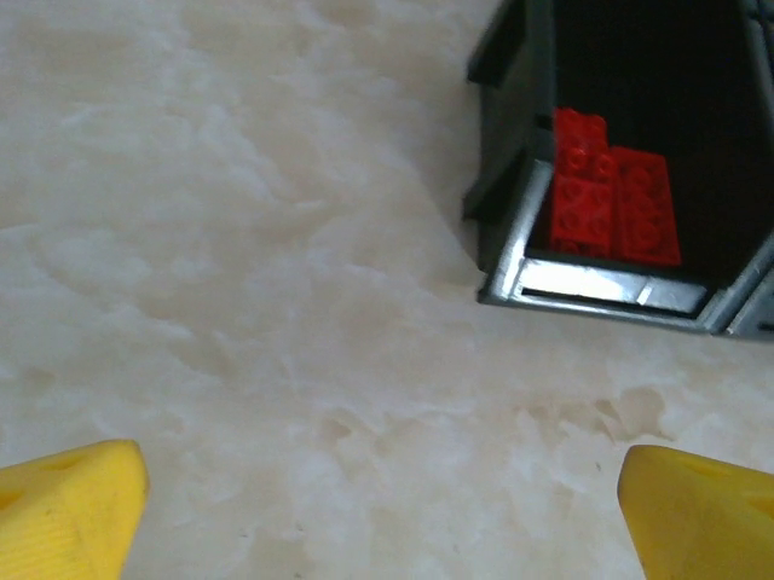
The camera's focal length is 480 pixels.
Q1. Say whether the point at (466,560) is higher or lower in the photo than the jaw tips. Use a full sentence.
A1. In the photo, the point at (466,560) appears lower than the jaw tips.

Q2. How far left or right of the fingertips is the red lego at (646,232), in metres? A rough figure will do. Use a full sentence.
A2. Laterally, the red lego at (646,232) lies away from the gripper tips by 0.13 m to the right.

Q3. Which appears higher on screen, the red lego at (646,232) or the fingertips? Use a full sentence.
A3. The red lego at (646,232) is higher in the photo.

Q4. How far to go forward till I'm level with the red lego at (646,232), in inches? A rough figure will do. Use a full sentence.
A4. Along the gripper's pointing direction, the red lego at (646,232) lies ahead of the fingertips by 6 in.

